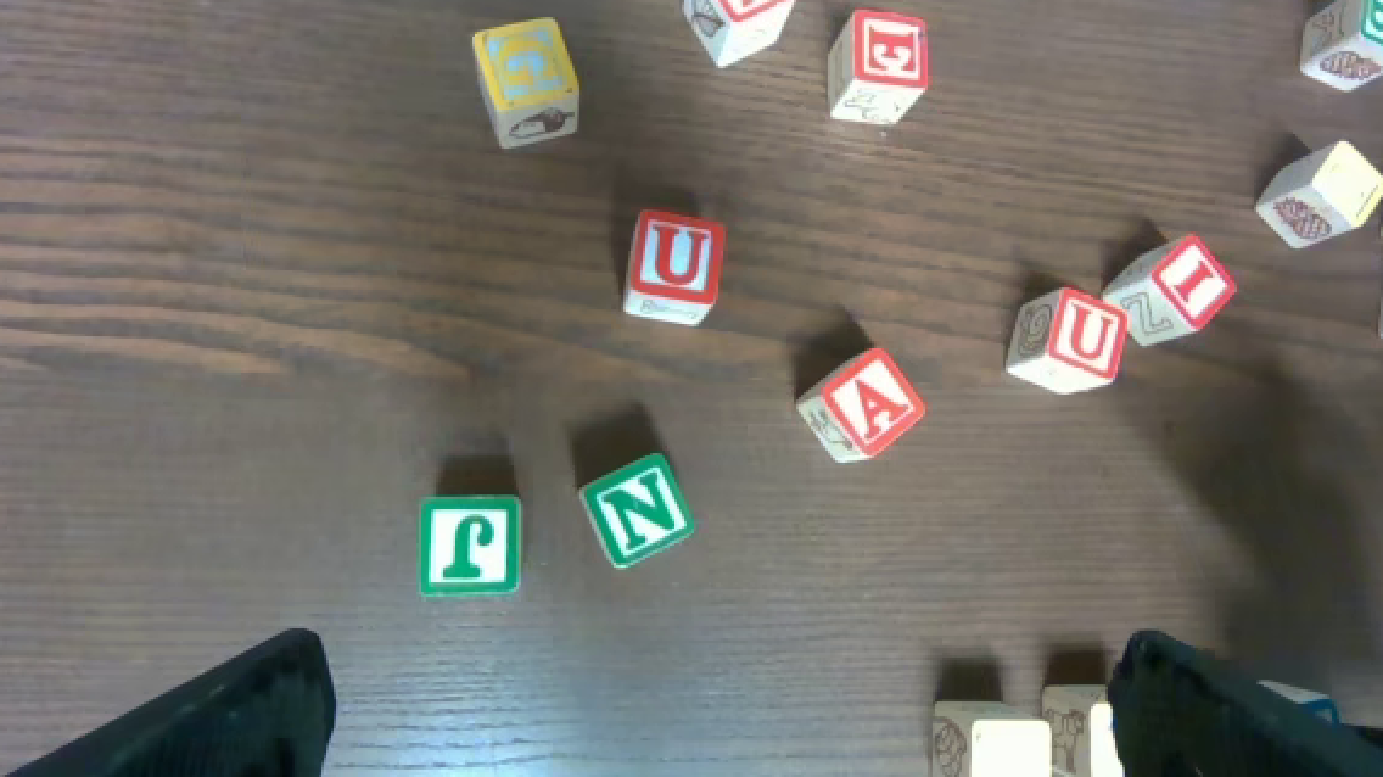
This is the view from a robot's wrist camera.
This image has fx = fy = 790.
**Sweeping a vertical line from the image's left edge toward its right, would it reach the green-bordered airplane cube at (x=636, y=505) before the red-lettered cube at (x=863, y=407)?
A: no
B: yes**
B

**When shrinking the frame from the left edge only, which survives the crop longest, the green-bordered airplane cube at (x=636, y=505) or the red-lettered cube at (x=863, y=407)?
A: the red-lettered cube
B: the green-bordered airplane cube**
A

**If you rotated this photo by 180 degrees, would the red-bordered cube at (x=678, y=242) be the lower of the two, compared with the red-lettered cube at (x=863, y=407)?
A: yes
B: no**
A

